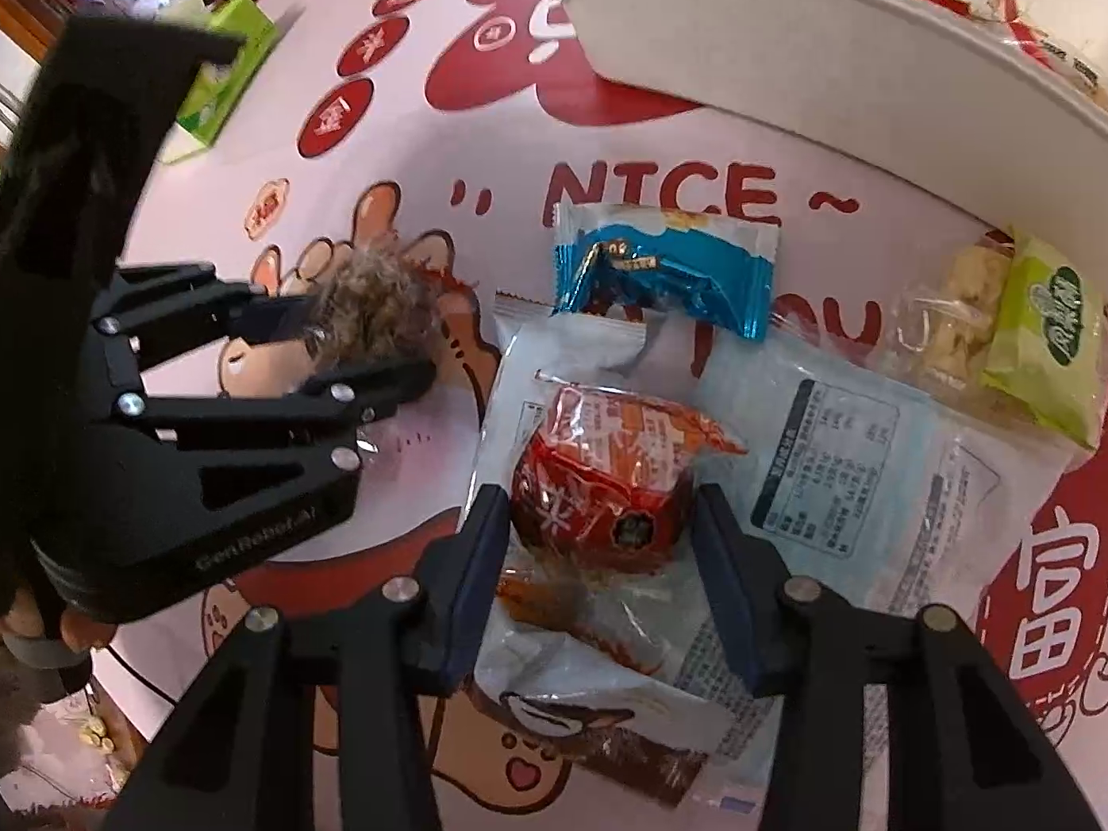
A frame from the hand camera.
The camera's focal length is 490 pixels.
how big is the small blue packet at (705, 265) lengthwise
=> 0.074 metres.
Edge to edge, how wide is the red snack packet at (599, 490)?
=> 0.041 metres.
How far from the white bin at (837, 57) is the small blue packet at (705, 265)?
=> 0.087 metres.
